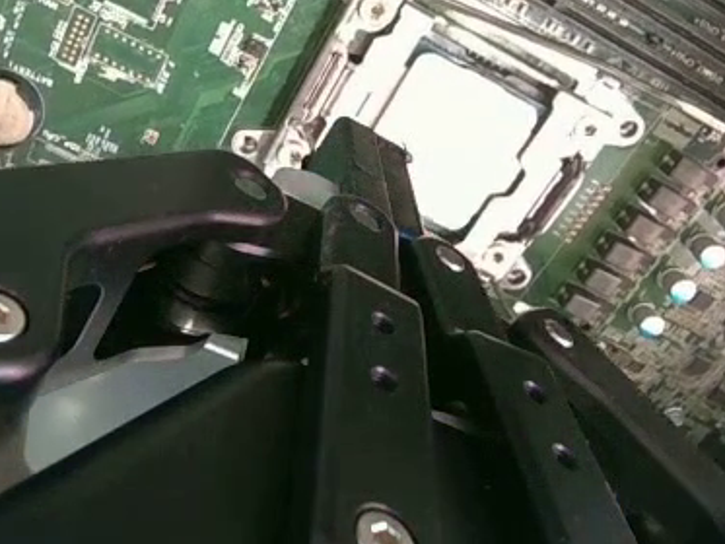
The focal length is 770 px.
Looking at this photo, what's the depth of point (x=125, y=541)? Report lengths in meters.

0.06 m

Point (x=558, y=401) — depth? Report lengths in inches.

4 in

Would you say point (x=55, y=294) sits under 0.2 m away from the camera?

yes

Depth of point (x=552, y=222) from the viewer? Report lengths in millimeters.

241 mm

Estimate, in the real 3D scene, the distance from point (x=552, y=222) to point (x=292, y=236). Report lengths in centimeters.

14 cm

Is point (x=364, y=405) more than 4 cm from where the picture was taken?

yes

